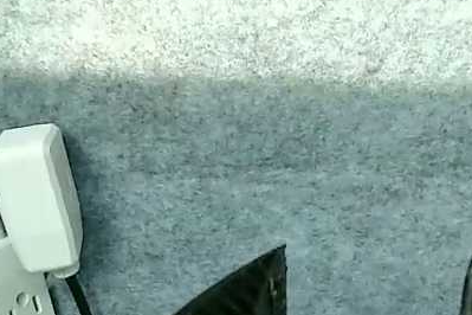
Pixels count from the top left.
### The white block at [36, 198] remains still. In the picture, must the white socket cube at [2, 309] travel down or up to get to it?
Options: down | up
up

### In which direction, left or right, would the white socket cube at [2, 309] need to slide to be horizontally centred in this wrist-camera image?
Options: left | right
right

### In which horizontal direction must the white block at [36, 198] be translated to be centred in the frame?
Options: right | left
right

